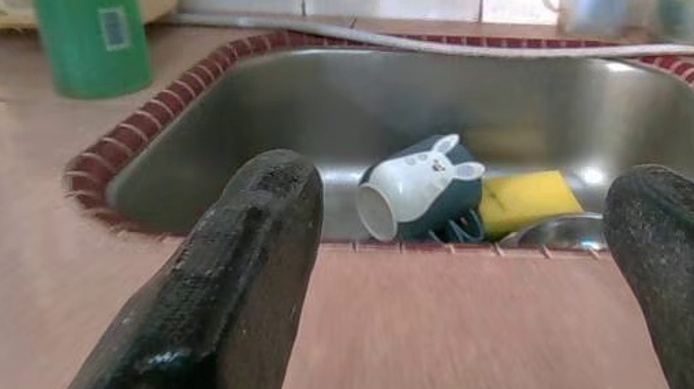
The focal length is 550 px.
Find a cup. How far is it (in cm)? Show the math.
Position in the image: (415, 191)
Endpoints: (362, 221), (474, 161)
Span in the image = √((474 − 362)² + (221 − 161)²) = 127 px
Physical span ≈ 11.4 cm
Depth = focal length × physical span ÷ span in the image = 550 × 11.4 ÷ 127 = 49.4 cm
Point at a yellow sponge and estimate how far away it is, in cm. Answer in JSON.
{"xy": [522, 199], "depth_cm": 51.9}
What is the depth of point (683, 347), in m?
0.078
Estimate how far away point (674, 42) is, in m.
0.504
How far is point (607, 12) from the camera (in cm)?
53.4
